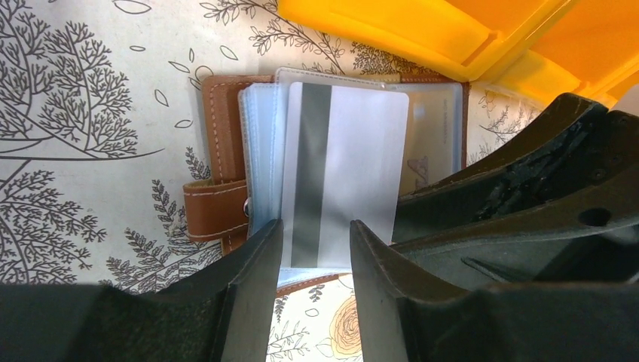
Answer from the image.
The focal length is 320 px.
The open brown leather card holder located at (219,113) is how far from the camera?
a. 8.3 cm
b. 20.0 cm
c. 12.9 cm
d. 31.0 cm
c. 12.9 cm
What is the depth value of the silvery-grey dark-striped credit card located at (362,167)?
a. 42.7 cm
b. 25.5 cm
c. 71.6 cm
d. 15.2 cm
d. 15.2 cm
How far into the scene is the point at (81,218), counting from the camera?
a. 23.5 cm
b. 5.4 cm
c. 11.3 cm
c. 11.3 cm
In terms of distance from the camera, by what margin does the point at (353,77) exceed the point at (406,299)?
a. 10.7 cm
b. 17.1 cm
a. 10.7 cm
Find which of the point at (524,32) and the point at (347,338) lies farther from the camera.
a. the point at (524,32)
b. the point at (347,338)
b. the point at (347,338)
40 cm: is the point at (380,139) farther than that from the camera?
a. Yes
b. No
b. No
Guess how far the point at (511,200) is from the lens.
a. 15.4 cm
b. 22.7 cm
a. 15.4 cm
